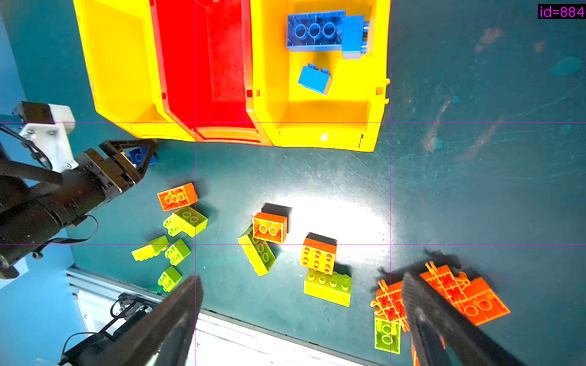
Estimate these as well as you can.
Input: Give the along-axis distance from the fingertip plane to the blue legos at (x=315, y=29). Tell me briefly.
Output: Approx. 20.6 centimetres.
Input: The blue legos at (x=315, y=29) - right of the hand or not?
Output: Yes.
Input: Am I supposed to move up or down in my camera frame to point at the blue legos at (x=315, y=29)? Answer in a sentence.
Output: That's a move up.
